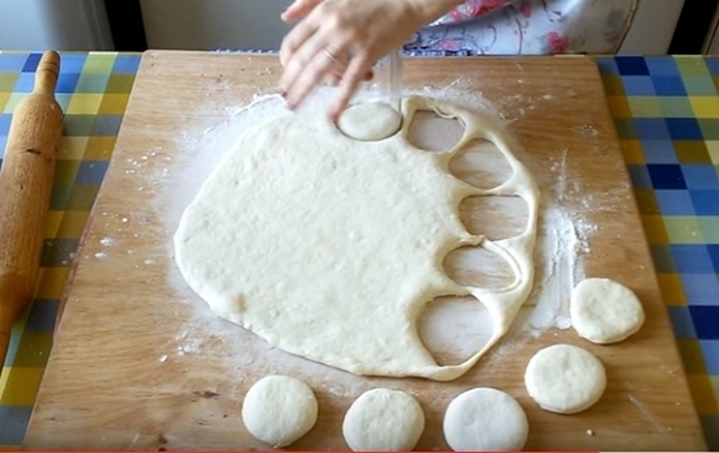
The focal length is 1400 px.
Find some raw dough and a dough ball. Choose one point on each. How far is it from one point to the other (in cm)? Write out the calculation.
Raw dough: pixel (347, 240), depth ≈ 132.2 cm
Dough ball: pixel (565, 379), depth ≈ 121.4 cm
Gap across the image ≈ 22.4 cm
Depth gap = 132.2 - 121.4 = 10.8 cm
Total distance = √(gap across the image² + depth gap²) = √(22.4² + 10.8²) = 24.9 cm
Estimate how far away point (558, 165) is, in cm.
139.2
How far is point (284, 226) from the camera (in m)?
1.336
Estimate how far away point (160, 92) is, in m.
1.477
